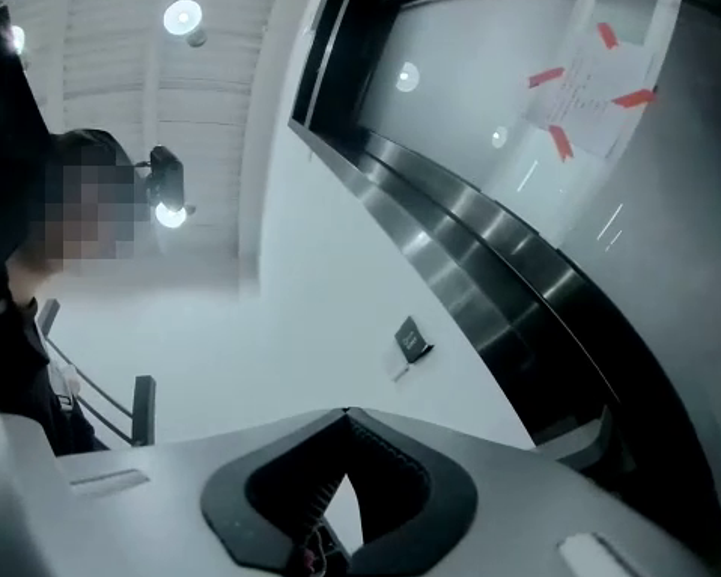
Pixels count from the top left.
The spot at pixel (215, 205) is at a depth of four hundred thirty-five centimetres.
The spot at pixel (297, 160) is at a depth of one hundred sixty centimetres.
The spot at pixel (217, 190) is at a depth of four hundred seventeen centimetres.
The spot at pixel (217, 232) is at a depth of four hundred seventy-three centimetres.
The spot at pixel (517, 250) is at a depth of forty-seven centimetres.
